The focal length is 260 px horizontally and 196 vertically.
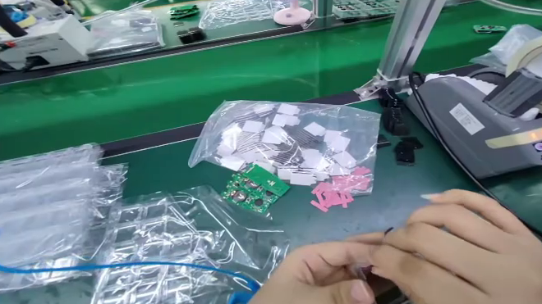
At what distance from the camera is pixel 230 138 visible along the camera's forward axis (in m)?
0.439

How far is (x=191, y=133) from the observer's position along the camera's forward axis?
1.745ft

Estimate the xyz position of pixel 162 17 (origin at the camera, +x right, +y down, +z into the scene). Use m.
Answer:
(-0.343, -0.557, 0.755)

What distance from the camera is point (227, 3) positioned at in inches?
30.72

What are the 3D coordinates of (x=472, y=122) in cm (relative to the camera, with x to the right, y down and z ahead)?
(26.1, -4.7, 30.9)

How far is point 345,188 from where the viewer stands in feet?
1.271

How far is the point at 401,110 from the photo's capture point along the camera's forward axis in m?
0.431

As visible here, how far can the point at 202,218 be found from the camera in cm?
41.0

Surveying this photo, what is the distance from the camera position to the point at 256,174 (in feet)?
1.346

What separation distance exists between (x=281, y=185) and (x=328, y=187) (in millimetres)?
68

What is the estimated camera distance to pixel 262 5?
0.726m

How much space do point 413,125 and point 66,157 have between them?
549 mm

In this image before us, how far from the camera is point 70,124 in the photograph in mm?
634

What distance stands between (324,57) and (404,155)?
53.2cm

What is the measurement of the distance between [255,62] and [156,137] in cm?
48.1

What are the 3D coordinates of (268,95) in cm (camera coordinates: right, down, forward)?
(-1.1, -34.0, 115.3)
